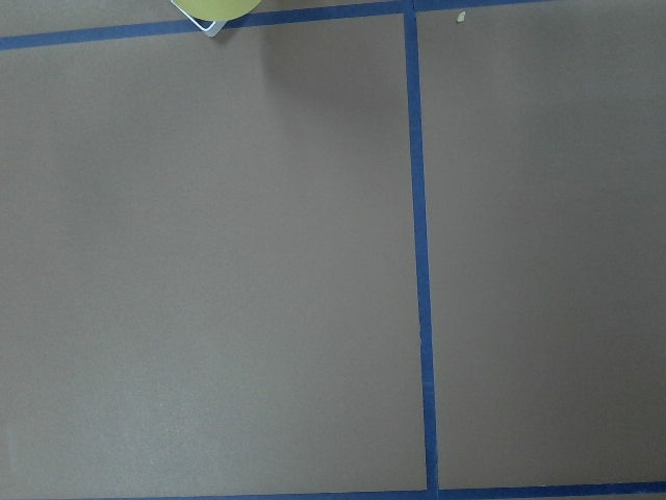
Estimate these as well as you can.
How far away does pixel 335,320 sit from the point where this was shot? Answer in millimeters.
397 millimeters.
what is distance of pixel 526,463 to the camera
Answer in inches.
16 inches.
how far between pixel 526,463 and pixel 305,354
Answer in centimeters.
20 centimeters.
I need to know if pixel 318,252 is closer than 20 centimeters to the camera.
No.
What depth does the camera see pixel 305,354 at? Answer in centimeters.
40 centimeters.
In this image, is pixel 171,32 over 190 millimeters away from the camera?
Yes.
